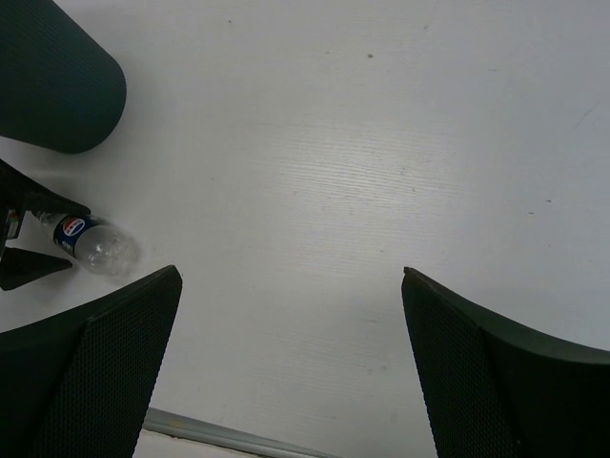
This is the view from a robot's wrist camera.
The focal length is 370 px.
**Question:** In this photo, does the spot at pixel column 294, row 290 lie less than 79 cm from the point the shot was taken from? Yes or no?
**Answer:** yes

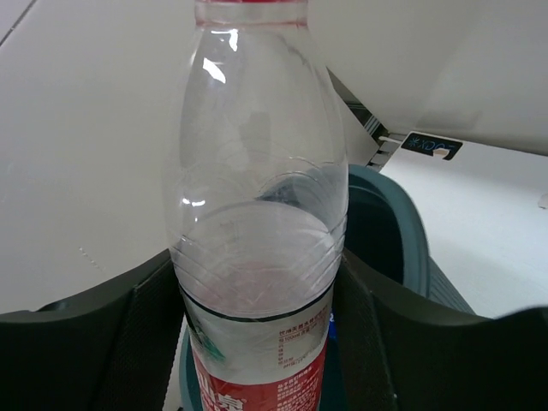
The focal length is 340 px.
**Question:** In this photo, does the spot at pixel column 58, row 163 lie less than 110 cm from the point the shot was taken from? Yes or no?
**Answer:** yes

